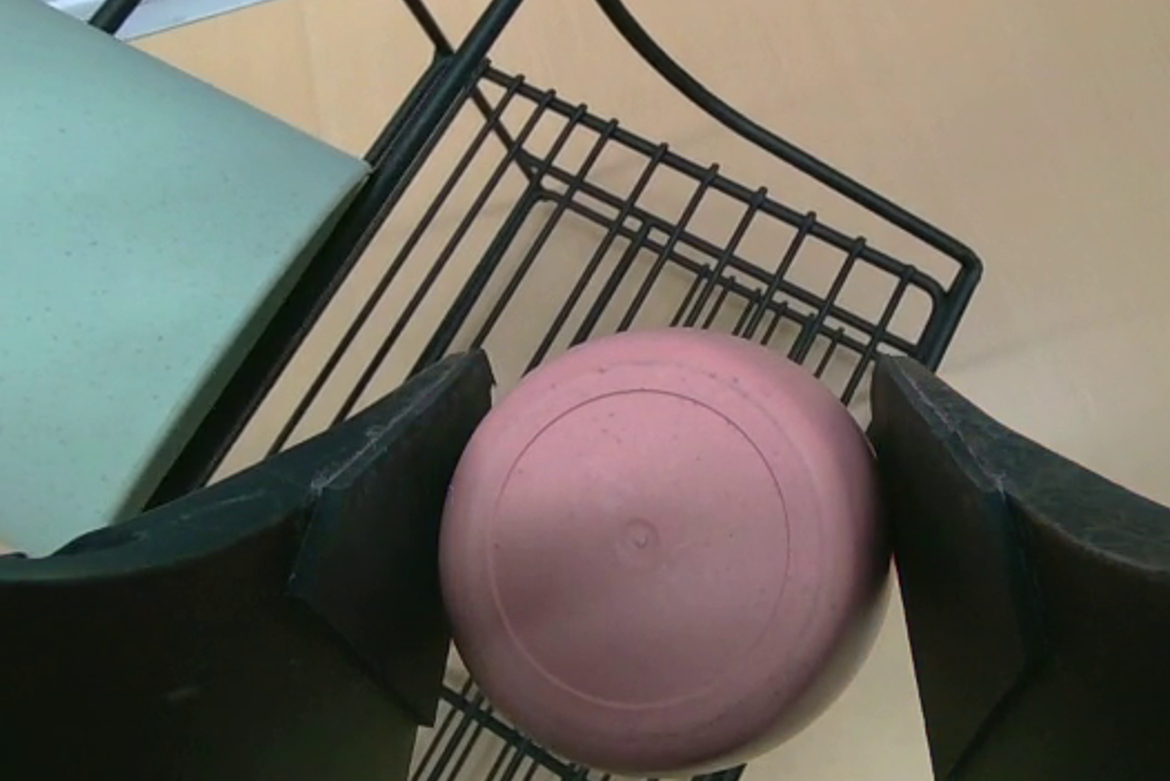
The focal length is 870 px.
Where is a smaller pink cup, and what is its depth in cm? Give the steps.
Position in the image: (663, 555)
Endpoints: (443, 587), (882, 516)
Size in the image = √((882 - 443)² + (587 - 516)²) = 445 px
Real size ≈ 5.7 cm
Distance = focal length × real size / size in the image = 870 × 5.7 / 445 = 11.1 cm
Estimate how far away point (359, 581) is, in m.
0.09
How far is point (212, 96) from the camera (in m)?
0.15
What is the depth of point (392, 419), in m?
0.11
